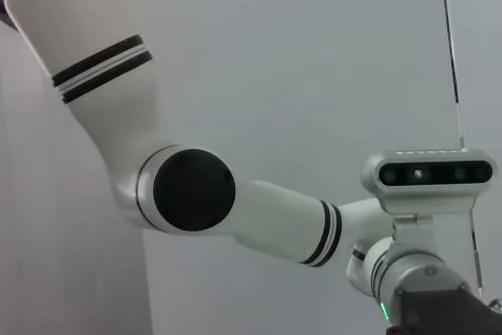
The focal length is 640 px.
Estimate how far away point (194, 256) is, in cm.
76.2
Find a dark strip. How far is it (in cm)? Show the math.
Location: (134, 62)
Opposite edges: (63, 99), (151, 53)
Apparent size = sqrt((151 - 63)**2 + (99 - 53)**2) = 99 px
Real size ~ 7.1 cm
Depth = focal length * real size / apparent size = 640 * 7.1 / 99 = 45.9 cm
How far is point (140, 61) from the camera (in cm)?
47.7
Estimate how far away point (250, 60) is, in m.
0.77
